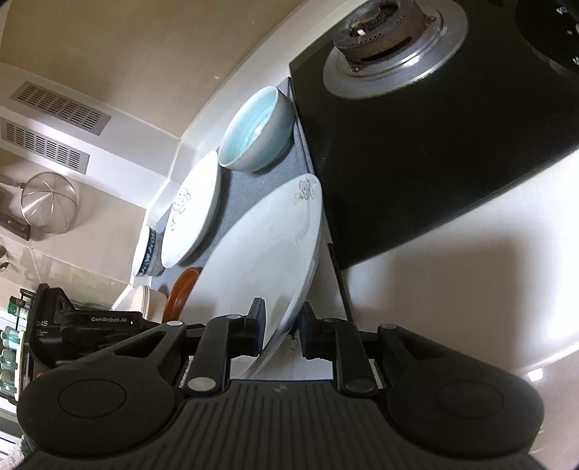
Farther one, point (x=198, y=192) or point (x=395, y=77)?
Point (x=198, y=192).
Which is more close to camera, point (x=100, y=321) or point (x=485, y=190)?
Point (x=485, y=190).
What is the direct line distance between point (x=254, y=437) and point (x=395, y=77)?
28.7 cm.
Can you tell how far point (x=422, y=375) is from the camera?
5.5 cm.
